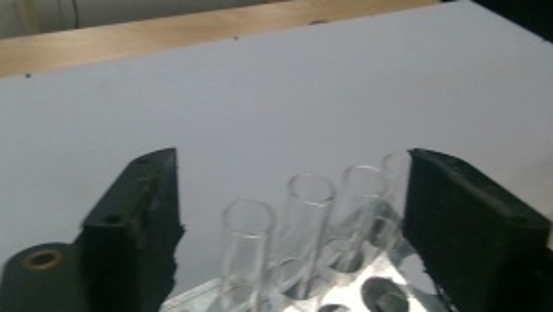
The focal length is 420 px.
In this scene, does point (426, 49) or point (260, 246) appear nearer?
point (260, 246)

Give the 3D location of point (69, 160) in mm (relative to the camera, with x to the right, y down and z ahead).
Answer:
(-138, 3, 273)

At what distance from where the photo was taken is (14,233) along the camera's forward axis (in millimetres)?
225

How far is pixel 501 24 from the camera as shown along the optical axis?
1.958 feet

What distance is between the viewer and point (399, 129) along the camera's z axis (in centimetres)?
36.9

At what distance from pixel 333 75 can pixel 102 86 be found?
0.700 ft

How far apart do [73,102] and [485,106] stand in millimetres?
374

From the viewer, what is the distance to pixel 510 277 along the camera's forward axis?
7.8 centimetres

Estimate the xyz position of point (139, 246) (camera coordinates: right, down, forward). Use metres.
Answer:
(-0.024, 0.016, 0.072)

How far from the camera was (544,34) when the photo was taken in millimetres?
1173

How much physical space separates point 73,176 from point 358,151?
0.209 meters

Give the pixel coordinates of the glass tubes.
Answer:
(303, 233)

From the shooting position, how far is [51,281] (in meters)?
0.060

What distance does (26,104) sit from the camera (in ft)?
1.007

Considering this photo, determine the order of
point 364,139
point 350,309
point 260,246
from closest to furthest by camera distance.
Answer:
point 260,246
point 350,309
point 364,139

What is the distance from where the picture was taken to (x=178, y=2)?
2.017 metres

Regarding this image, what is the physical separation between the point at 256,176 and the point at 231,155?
0.088 ft

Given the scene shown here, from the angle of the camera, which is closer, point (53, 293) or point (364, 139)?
point (53, 293)
